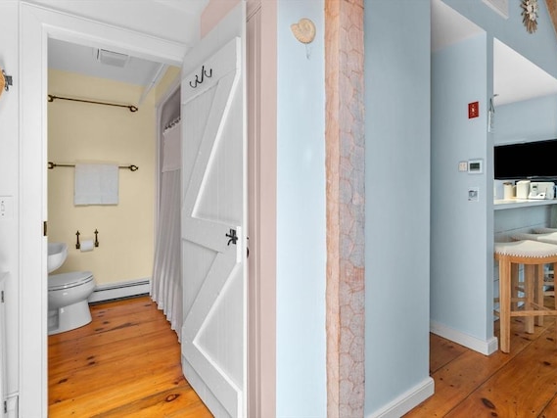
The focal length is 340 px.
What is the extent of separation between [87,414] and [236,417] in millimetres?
857

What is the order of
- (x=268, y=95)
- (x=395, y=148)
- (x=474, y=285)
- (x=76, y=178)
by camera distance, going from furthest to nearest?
(x=76, y=178) > (x=474, y=285) > (x=395, y=148) > (x=268, y=95)

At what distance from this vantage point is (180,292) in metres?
2.65

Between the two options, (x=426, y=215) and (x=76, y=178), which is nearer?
(x=426, y=215)

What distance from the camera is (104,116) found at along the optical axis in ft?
11.2

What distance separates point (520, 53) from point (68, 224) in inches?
165

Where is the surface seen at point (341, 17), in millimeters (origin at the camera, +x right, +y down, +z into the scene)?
(242, -739, 1293)

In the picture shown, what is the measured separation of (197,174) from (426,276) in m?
1.36

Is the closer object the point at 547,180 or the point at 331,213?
the point at 331,213

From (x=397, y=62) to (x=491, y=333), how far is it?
6.35ft

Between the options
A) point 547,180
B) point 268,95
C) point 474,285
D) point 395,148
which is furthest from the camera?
point 547,180

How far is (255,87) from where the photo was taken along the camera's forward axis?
1479 mm

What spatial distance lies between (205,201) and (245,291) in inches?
23.9

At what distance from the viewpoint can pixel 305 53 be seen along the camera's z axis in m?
1.34

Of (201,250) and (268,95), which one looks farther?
(201,250)

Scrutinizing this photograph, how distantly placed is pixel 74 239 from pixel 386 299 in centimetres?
302

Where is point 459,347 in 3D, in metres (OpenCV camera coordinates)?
(1.28, 0.97, 2.36)

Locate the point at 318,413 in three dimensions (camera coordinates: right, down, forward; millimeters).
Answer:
(169, 858, 1408)

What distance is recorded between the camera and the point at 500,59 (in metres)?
2.67

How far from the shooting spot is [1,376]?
4.69ft

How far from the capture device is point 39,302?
1.65 m

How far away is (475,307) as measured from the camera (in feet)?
7.60

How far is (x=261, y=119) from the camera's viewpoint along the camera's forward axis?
4.52 ft
